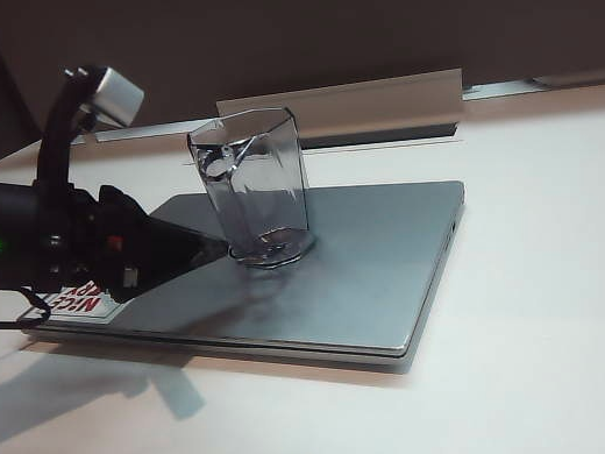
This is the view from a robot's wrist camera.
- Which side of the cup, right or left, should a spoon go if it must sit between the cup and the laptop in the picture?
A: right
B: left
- A: right
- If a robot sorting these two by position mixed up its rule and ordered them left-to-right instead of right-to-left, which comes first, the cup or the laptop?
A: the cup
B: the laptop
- A: the cup
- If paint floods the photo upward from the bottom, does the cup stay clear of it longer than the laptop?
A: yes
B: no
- A: yes
